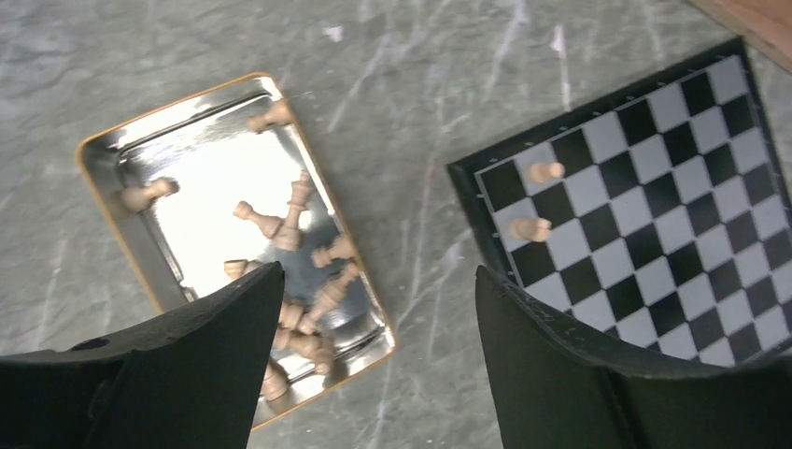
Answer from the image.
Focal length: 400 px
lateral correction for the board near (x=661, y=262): 22.6 centimeters right
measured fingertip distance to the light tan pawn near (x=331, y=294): 13.8 centimeters
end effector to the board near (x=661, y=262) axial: 10.8 centimeters
